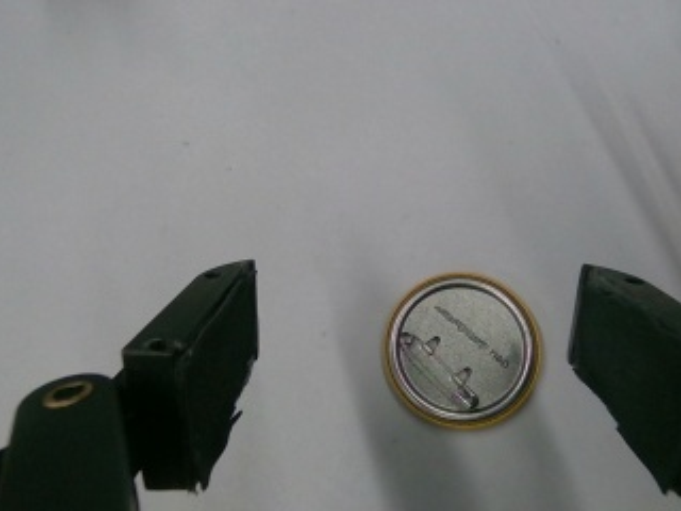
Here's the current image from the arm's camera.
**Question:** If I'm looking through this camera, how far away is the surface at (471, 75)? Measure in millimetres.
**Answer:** It's 163 millimetres away.

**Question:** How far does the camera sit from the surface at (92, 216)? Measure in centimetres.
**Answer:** It's about 17.9 centimetres away.

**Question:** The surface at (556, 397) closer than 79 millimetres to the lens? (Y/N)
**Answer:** N

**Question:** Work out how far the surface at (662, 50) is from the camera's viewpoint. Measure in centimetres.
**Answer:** 14.9 centimetres, roughly.

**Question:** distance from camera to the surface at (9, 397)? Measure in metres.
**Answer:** Roughly 0.161 metres from the viewpoint.

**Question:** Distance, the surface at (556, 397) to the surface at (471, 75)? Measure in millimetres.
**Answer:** Somewhere around 111 millimetres.

